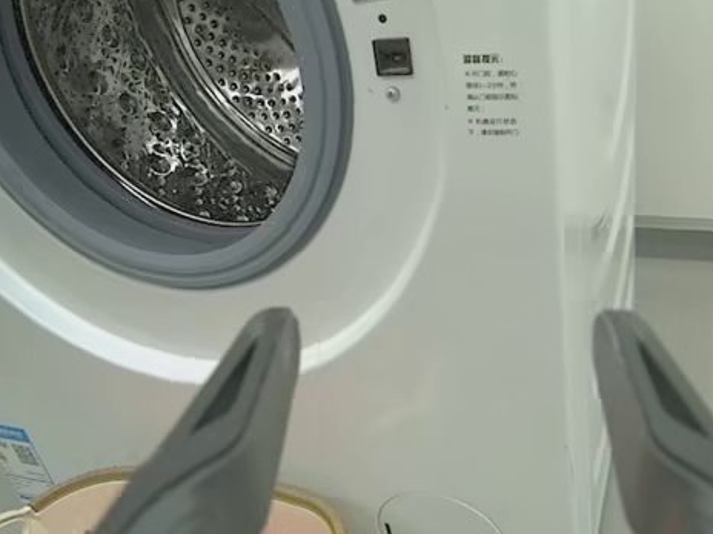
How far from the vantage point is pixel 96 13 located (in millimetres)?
822

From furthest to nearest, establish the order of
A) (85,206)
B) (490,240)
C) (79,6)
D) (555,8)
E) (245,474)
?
(79,6) → (85,206) → (490,240) → (555,8) → (245,474)

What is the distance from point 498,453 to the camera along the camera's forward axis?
0.53 metres

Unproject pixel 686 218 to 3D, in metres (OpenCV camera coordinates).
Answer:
(0.468, -0.072, 1.046)

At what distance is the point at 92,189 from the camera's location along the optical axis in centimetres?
63.2

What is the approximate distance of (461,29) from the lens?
393 mm

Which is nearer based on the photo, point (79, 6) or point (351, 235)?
point (351, 235)

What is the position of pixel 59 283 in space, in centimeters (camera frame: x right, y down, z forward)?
(-24.6, 1.3, 64.4)

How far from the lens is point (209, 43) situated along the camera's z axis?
912 mm

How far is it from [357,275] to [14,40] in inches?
13.25

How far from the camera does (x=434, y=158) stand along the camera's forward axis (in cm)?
44.9

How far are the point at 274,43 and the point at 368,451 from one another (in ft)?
1.64

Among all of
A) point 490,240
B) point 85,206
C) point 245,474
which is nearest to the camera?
point 245,474

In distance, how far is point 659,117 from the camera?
0.99m

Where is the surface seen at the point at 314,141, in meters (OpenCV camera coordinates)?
(-0.026, -0.078, 0.475)

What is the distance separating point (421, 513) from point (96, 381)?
0.984ft

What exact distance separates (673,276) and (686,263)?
1.80 inches

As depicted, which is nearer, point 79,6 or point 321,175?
point 321,175

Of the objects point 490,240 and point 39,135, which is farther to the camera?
point 39,135

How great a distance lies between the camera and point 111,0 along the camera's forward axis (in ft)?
2.77

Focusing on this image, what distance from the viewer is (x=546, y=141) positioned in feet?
1.33

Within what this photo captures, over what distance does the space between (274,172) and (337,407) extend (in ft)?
1.48

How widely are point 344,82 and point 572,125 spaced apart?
0.14m
